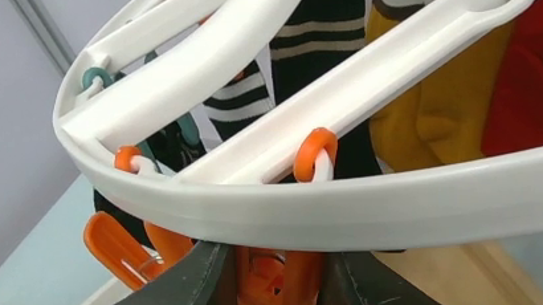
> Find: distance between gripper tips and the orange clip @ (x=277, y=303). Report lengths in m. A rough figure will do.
0.02 m
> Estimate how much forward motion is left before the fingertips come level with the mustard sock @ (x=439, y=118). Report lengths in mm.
183 mm
